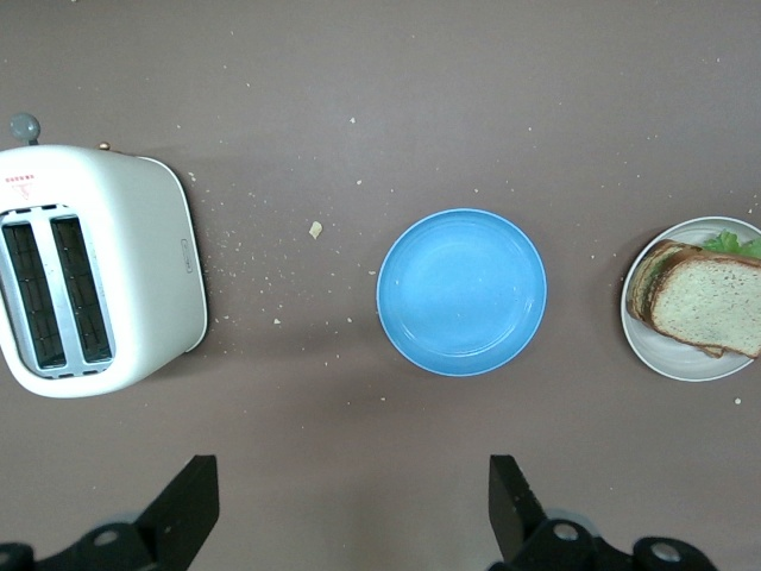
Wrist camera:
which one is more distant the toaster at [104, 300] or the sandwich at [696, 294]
sandwich
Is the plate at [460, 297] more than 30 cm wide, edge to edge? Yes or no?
No.
